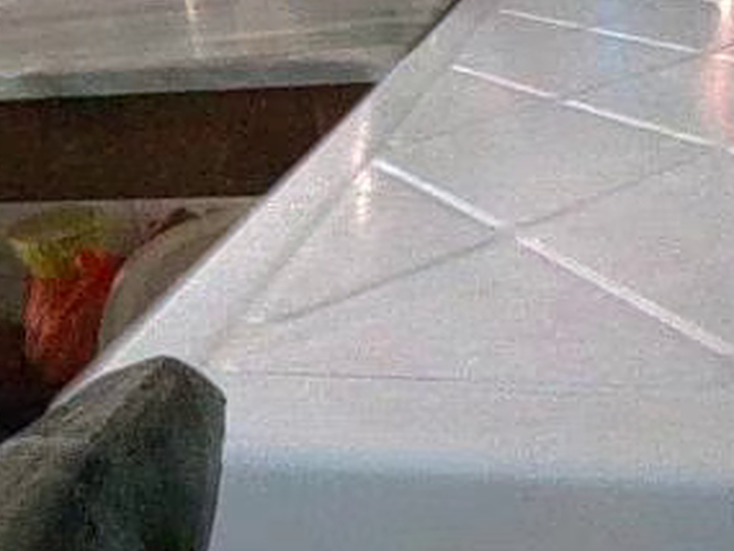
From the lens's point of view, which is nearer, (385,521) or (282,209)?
(385,521)

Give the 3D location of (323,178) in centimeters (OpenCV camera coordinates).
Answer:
(-1.5, -3.4, 37.9)

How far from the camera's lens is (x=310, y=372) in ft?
0.79

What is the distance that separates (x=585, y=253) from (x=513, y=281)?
2.5cm

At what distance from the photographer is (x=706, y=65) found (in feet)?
1.56

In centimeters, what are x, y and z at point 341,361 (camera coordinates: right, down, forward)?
(-0.6, 2.0, 24.3)

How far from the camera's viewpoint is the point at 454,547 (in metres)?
0.20

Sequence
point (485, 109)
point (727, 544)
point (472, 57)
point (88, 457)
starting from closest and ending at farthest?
point (88, 457), point (727, 544), point (485, 109), point (472, 57)

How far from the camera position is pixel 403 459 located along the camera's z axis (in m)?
0.20

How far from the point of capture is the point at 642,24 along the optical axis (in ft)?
1.90

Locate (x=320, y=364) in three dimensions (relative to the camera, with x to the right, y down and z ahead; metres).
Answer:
(-0.011, 0.021, 0.244)

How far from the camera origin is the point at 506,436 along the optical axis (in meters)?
0.20

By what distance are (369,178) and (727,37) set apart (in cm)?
25.7

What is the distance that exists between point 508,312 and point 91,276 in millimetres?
1131

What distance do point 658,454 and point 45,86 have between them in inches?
21.08

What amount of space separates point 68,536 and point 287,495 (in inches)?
5.67

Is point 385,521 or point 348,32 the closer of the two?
point 385,521

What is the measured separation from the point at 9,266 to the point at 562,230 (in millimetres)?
1188

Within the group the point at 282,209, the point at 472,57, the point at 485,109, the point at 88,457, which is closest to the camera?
the point at 88,457

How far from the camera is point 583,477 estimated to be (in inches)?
7.54

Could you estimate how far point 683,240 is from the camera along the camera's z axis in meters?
0.29

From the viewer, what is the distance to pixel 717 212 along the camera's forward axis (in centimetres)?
30.3
